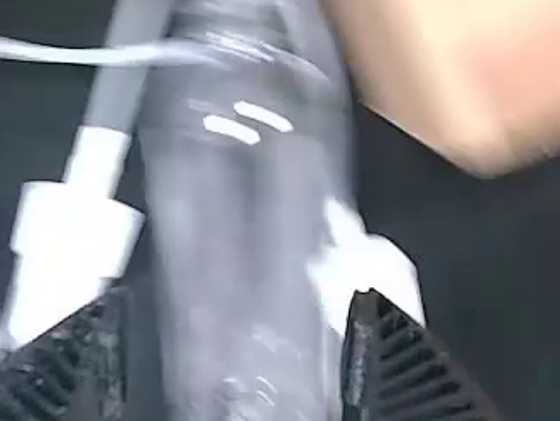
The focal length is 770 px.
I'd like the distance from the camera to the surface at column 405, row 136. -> The surface at column 405, row 136 is at a depth of 0.208 m.
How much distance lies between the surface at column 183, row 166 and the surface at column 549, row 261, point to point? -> The direct distance between the surface at column 183, row 166 and the surface at column 549, row 261 works out to 0.108 m.
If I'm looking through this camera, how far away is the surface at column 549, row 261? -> The surface at column 549, row 261 sits 0.226 m from the camera.
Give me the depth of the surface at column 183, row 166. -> The surface at column 183, row 166 lies at roughly 0.194 m from the camera.
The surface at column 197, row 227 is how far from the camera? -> The camera is separated from the surface at column 197, row 227 by 0.199 m.
